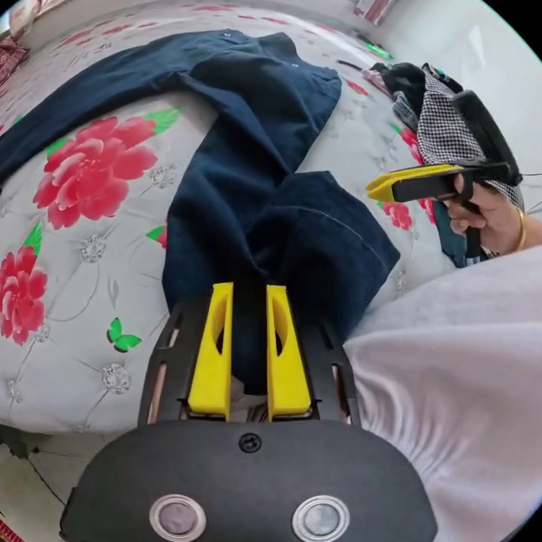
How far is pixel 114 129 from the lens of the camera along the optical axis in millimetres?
219

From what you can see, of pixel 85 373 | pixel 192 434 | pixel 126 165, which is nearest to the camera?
pixel 192 434

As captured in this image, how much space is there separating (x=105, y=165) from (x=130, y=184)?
64 mm

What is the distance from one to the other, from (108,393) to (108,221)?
0.654ft

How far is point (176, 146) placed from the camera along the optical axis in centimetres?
23.6

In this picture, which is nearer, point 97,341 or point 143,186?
point 97,341

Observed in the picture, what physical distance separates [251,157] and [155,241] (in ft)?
0.557

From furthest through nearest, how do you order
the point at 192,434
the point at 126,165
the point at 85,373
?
the point at 126,165, the point at 85,373, the point at 192,434

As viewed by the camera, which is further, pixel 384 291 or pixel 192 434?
pixel 384 291

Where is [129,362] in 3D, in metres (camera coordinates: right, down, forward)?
(-0.146, 0.094, 0.164)

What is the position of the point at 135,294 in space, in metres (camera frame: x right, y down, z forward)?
(-0.143, 0.023, 0.184)

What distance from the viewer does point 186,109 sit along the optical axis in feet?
0.844

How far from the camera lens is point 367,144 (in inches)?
14.35

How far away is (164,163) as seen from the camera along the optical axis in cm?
22.6

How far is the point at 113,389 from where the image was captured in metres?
0.150

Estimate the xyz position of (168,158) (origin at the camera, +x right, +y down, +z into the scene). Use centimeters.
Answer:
(-13.5, -15.4, 22.9)

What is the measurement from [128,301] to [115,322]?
0.027 m

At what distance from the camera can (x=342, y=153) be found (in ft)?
1.071

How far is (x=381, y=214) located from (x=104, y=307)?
0.419 m

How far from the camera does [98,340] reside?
0.522 feet

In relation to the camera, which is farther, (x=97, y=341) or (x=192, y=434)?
(x=97, y=341)

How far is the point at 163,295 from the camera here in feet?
0.630

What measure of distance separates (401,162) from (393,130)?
0.469 feet
